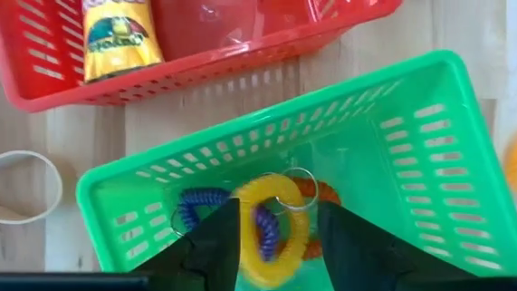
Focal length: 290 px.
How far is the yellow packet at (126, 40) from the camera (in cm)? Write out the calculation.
True size: about 3.0 cm
Endpoints: (84, 41), (156, 40)
Size in pixels = sqrt((156 - 84)^2 + (41 - 40)^2) = 72 px
Distance = focal length * true size / size in pixels = 290 * 3.0 / 72 = 12.1 cm
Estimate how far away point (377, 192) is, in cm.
16.5
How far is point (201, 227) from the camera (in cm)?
8.2
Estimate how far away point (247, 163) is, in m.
0.16
